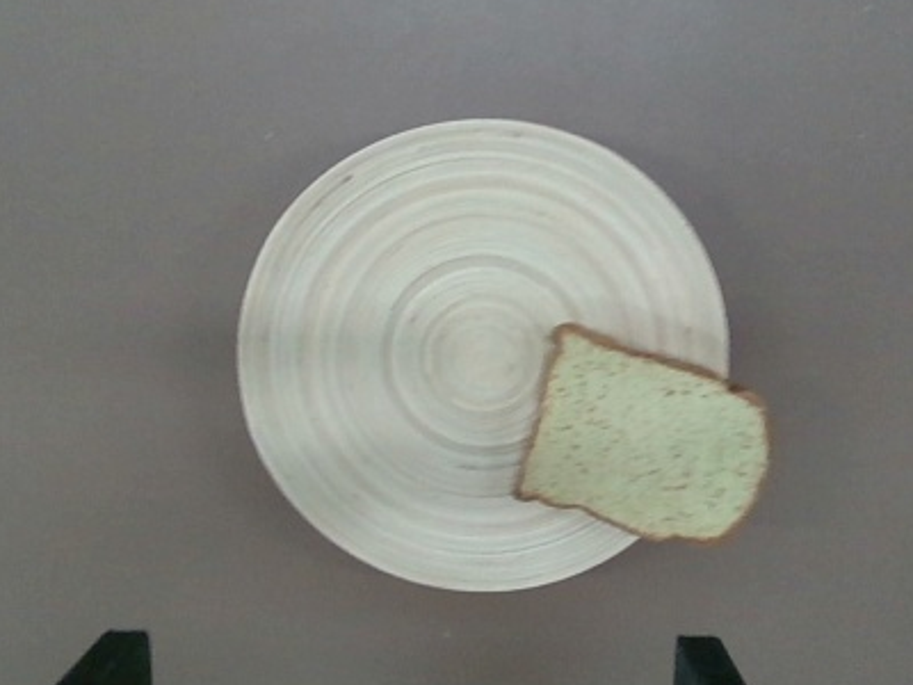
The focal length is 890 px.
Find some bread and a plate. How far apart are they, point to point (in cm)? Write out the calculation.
Bread: pixel (644, 444), depth ≈ 53.7 cm
Plate: pixel (411, 286), depth ≈ 55.6 cm
Gap across the image ≈ 17.2 cm
Depth gap = 55.6 - 53.7 = 1.9 cm
Distance = √(gap across the image² + depth gap²) = √(17.2² + 1.9²) = 17.3 cm
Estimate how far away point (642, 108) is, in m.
0.542
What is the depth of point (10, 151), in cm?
55.1
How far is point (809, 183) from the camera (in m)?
0.550
